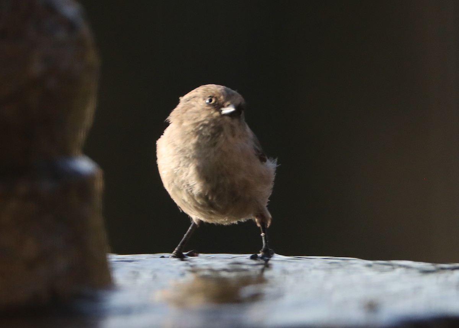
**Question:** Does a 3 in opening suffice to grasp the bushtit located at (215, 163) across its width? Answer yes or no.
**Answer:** Yes.

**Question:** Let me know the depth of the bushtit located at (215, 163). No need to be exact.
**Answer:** 36 cm, roughly.

